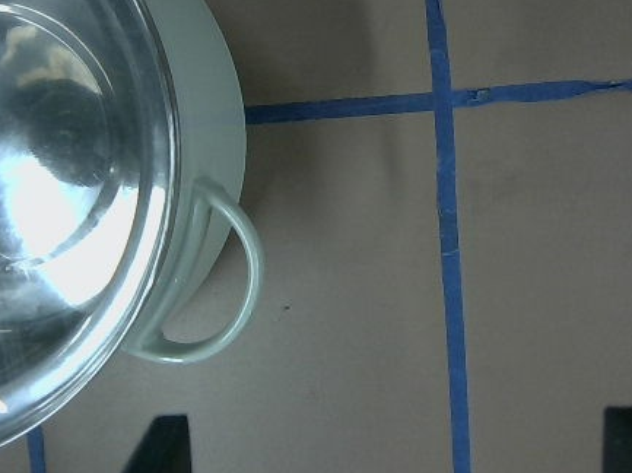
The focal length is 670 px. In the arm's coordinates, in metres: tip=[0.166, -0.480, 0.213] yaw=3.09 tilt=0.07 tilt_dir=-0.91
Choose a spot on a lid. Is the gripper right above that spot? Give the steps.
Lid: at (22, 108)
Where the gripper would land: (383, 273)
Error right in the picture ≈ -0.173 m
Error up in the picture ≈ 0.090 m
Picture right, in the arm's axes = (cos(yaw), sin(yaw)) = (cos(3.09), sin(3.09)) = (-0.999, 0.052)
Picture up, in the arm's axes = (-sin(yaw), cos(yaw)) = (-0.052, -0.999)
Move = error right · picture right + error up · picture up = -0.173 · (-0.999, 0.052) + 0.090 · (-0.052, -0.999) = (0.168, -0.099) m
Goal = tip + move = (0.166, -0.480) + (0.168, -0.099) = (0.334, -0.579) m
Distance to move = √(0.168² + (-0.099)²) = 0.195 m
Lined up (within 0.02 m)? 0.195 ≥ 0.02, so no
